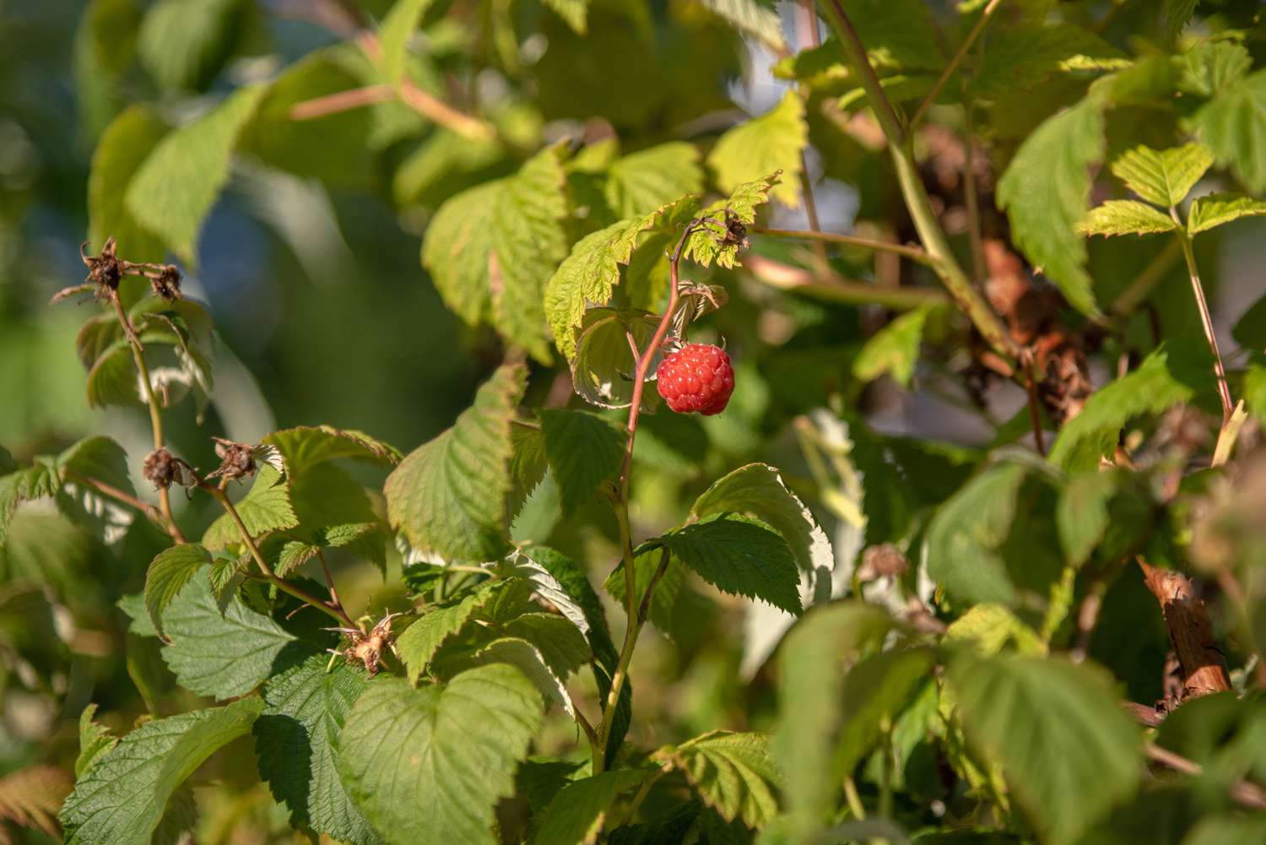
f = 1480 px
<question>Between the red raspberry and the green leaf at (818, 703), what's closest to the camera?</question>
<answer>green leaf</answer>
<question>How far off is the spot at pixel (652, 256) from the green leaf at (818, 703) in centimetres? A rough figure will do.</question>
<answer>17</answer>
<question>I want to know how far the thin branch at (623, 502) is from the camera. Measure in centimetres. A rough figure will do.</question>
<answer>35</answer>
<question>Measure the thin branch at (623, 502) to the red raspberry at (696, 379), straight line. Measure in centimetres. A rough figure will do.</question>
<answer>3</answer>
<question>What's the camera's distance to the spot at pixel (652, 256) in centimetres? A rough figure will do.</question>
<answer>39</answer>
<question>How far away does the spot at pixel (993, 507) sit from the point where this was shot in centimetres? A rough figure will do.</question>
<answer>29</answer>
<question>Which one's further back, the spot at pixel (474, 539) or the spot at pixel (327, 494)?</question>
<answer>spot at pixel (327, 494)</answer>
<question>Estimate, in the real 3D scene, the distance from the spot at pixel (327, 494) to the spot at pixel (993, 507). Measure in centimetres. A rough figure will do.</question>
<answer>21</answer>
